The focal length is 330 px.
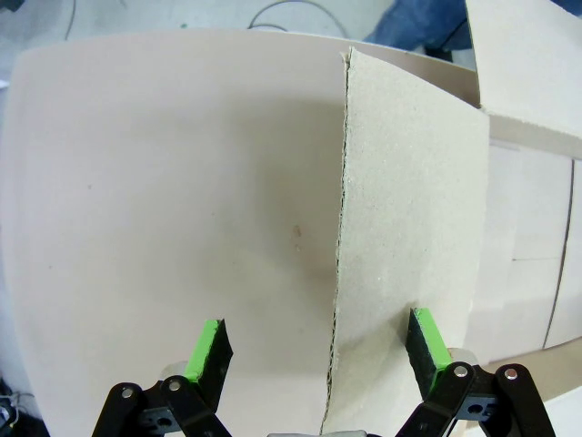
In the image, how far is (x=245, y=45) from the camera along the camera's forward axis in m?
0.254

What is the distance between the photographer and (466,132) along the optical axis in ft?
0.497

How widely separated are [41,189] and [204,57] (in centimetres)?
20.3

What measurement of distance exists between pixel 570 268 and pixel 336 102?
35.5cm

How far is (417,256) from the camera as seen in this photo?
0.140 meters

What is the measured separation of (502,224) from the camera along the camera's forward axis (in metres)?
0.289

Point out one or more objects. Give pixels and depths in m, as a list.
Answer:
- bare table [165, 201]: 0.268 m

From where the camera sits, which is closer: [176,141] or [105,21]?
[176,141]

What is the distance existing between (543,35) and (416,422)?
0.291 metres

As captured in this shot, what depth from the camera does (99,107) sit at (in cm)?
25.2

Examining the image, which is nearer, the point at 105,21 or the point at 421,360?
the point at 421,360

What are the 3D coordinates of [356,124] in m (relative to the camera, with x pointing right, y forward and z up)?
(0.025, 0.119, 0.037)

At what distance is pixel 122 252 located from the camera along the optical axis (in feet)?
0.890

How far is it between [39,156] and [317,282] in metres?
0.297

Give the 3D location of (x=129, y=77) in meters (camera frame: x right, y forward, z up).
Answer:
(-0.144, 0.251, 0.130)

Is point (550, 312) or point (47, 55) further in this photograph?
point (550, 312)

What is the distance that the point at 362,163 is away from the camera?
0.401ft

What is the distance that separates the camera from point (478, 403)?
0.081 meters
